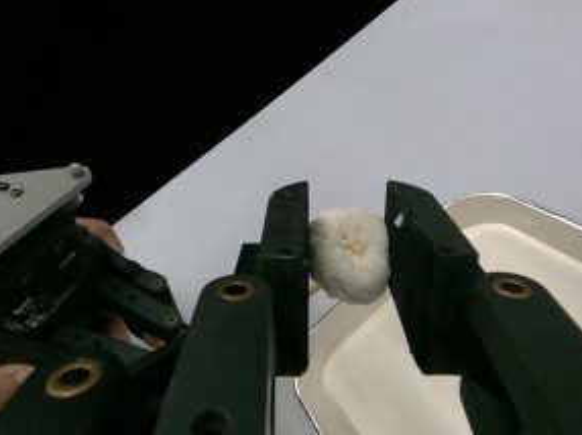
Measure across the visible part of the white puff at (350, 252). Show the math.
Real size ≈ 2.0 cm
Opposite edges: (350, 210), (350, 301)
Apparent size = 301 − 210 = 91 px
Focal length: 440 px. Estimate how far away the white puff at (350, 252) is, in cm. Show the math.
Distance = focal length × real size ÷ apparent size = 440 × 2.0 ÷ 91 = 9.7 cm
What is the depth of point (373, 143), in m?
0.369
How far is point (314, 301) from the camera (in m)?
0.279
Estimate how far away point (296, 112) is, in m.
0.487
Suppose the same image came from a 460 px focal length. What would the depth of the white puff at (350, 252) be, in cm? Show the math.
Distance = focal length × real size ÷ apparent size = 460 × 2.0 ÷ 91 = 10.1 cm
